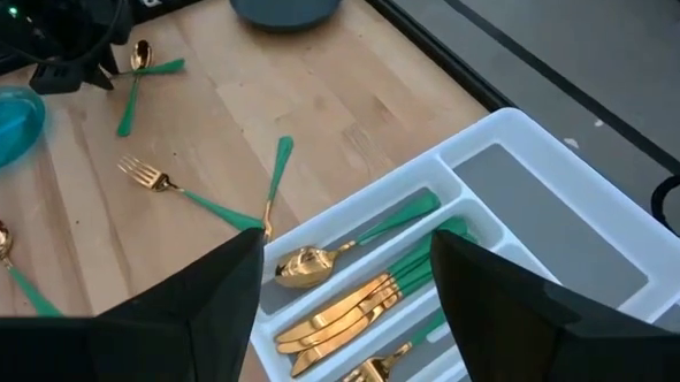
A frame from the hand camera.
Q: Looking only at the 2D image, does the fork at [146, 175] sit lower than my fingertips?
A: No.
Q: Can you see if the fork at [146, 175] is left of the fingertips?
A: yes
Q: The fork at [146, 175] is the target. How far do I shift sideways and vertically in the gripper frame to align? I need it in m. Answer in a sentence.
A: Go 0.221 meters to the left and 0.108 meters down.
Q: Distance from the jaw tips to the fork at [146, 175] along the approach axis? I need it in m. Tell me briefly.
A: 0.342 meters or so.
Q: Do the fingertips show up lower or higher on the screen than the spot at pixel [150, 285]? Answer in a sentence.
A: The fingertips are higher in the 2D image.
